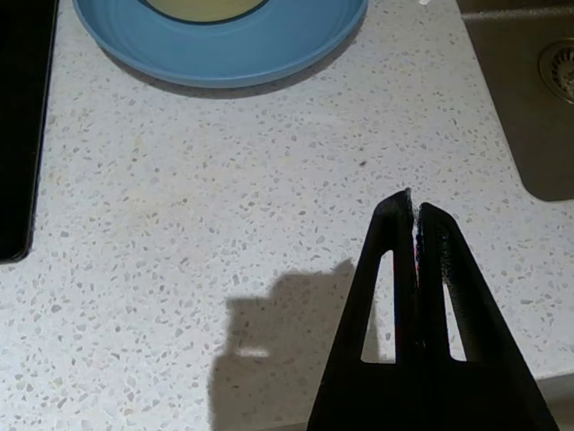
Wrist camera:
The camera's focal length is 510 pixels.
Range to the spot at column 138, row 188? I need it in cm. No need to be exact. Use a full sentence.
The spot at column 138, row 188 sits 31 cm from the camera.
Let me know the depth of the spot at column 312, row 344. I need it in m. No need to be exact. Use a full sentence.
The estimated depth of the spot at column 312, row 344 from the camera is 0.26 m.
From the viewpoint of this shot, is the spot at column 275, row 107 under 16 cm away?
no
